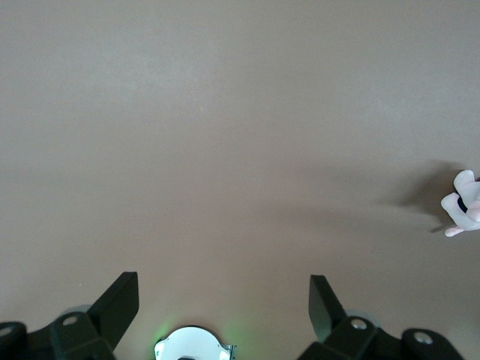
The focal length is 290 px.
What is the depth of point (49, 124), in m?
0.609
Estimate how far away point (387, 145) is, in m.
0.604
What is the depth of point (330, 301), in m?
0.123
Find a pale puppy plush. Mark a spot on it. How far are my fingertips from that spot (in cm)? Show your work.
Where the fingertips would meet: at (223, 293), depth ≈ 16.4 cm
Pale puppy plush: at (467, 221), depth ≈ 57.7 cm
Ahead = object depth - fingertip depth = 57.7 - 16.4 = 41.3 cm
Right of the fingertips ≈ 46.2 cm
Down from the fingertips ≈ 1.5 cm
Straight-line distance = √(ahead² + right² + down²) = √(41.3² + 46.2² + 1.5²) = 62.0 cm
